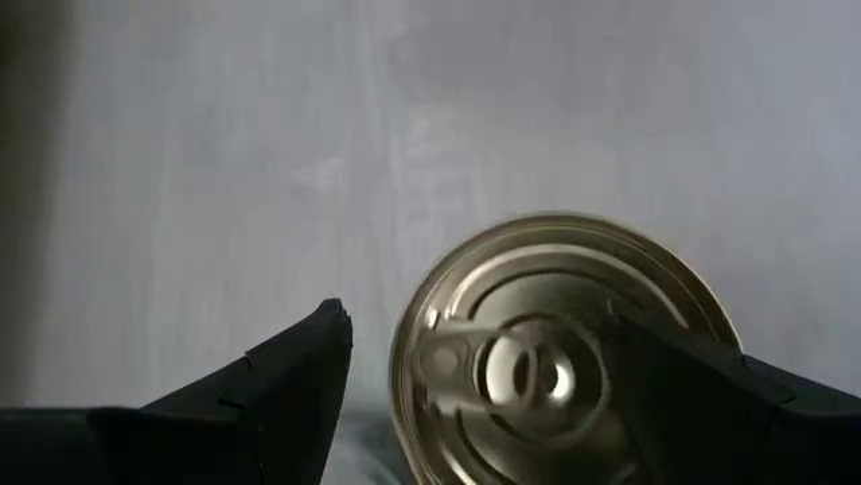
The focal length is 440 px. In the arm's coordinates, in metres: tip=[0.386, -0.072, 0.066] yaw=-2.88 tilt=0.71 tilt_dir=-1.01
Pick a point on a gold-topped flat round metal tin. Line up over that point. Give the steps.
Gold-topped flat round metal tin: pixel (565, 353)
Where the gripper would land: (479, 327)
Offset right in the picture ~ 0.022 m
Offset up in the picture ~ -0.008 m
Picture right, in the arm's axes = (cos(yaw), sin(yaw)) = (cos(-2.88), sin(-2.88)) = (-0.966, -0.259)
Picture up, in the arm's axes = (-sin(yaw), cos(yaw)) = (0.259, -0.966)
Move = offset right * picture right + offset up * picture up = 0.022 * (-0.966, -0.259) + (-0.008) * (0.259, -0.966) = (-0.023, 0.002) m
Target = tip + move = (0.386, -0.072) + (-0.023, 0.002) = (0.363, -0.070) m
Length of the move = sqrt((-0.023)**2 + 0.002**2) = 0.023 m
Lined up to begin with (within 0.02 m)? 0.023 >= 0.02, so no
